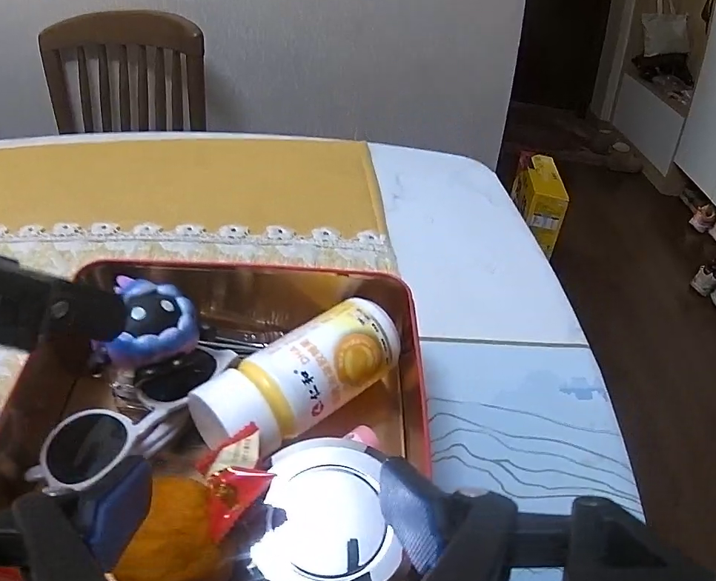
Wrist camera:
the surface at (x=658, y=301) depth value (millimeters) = 1660
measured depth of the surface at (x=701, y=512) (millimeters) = 1059
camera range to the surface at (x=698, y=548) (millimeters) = 987
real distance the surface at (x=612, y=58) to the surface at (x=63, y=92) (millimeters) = 2611
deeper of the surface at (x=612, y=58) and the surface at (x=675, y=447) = surface at (x=612, y=58)
